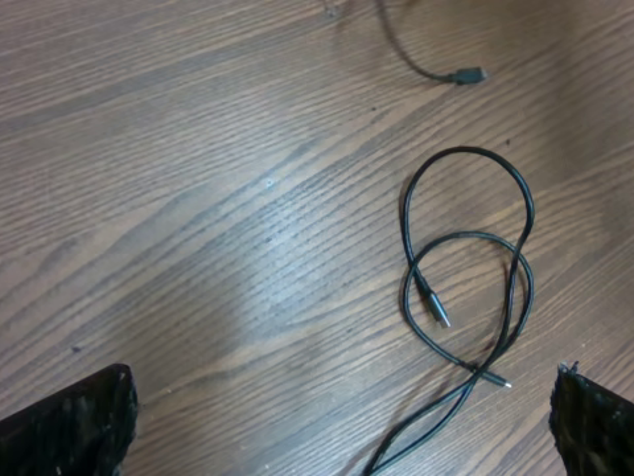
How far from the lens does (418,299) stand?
345 mm

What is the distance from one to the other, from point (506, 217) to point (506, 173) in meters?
0.040

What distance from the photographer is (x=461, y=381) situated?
34.4 cm

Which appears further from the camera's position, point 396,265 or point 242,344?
point 396,265

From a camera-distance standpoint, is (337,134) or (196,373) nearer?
(196,373)

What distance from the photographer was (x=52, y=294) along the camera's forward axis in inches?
11.87

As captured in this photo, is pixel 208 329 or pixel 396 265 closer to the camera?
pixel 208 329

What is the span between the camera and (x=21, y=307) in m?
0.298

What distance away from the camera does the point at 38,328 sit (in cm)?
29.8

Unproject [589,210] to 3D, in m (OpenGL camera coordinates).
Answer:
(0.257, 0.026, -0.384)

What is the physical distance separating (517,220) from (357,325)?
0.173 m

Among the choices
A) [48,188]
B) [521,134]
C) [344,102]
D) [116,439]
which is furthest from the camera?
[521,134]

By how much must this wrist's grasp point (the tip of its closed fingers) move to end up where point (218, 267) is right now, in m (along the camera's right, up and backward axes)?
(-0.078, 0.012, -0.227)

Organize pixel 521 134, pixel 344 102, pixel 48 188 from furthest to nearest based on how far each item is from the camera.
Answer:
1. pixel 521 134
2. pixel 344 102
3. pixel 48 188

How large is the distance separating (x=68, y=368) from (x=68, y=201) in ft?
0.370

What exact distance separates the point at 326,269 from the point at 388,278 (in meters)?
0.051

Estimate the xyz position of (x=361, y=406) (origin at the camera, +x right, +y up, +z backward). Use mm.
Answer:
(35, -130, -328)

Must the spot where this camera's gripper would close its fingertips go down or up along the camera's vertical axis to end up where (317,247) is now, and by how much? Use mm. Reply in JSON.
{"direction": "up", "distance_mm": 26}

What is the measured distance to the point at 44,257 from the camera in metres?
0.303

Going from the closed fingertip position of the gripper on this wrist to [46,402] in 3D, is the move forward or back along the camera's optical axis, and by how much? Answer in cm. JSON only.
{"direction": "back", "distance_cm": 1.9}

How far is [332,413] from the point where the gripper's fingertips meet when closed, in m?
0.249

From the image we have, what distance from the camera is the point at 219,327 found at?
31.7cm

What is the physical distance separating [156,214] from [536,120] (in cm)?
33.9

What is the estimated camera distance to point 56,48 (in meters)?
0.320

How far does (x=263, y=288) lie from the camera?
325 millimetres

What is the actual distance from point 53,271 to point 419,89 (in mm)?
313

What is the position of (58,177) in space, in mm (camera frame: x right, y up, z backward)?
(-178, 42, -311)
